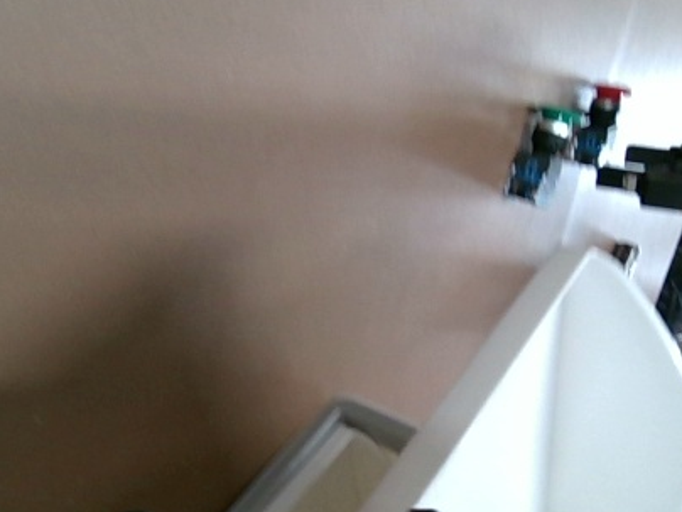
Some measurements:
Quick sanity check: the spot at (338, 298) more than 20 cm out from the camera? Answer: Yes.
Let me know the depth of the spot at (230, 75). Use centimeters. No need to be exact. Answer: 28
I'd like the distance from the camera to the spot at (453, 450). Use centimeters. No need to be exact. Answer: 19
